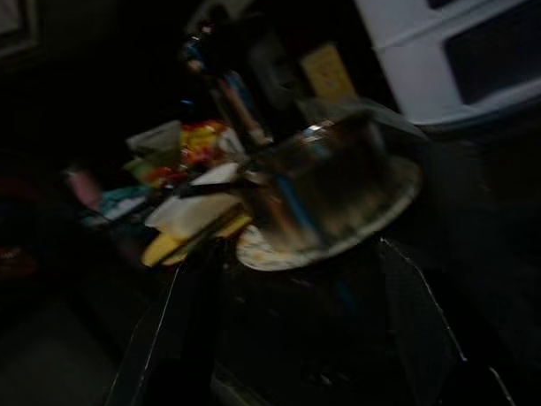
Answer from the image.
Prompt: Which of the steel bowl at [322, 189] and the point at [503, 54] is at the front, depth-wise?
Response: the steel bowl at [322, 189]

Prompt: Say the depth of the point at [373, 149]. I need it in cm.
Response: about 30.5cm

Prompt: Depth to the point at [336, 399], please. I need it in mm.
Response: about 166mm

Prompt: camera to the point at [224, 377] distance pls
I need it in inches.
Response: about 8.8in

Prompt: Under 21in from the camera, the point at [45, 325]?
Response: no

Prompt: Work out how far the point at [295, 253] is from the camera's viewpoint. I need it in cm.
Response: about 31.5cm

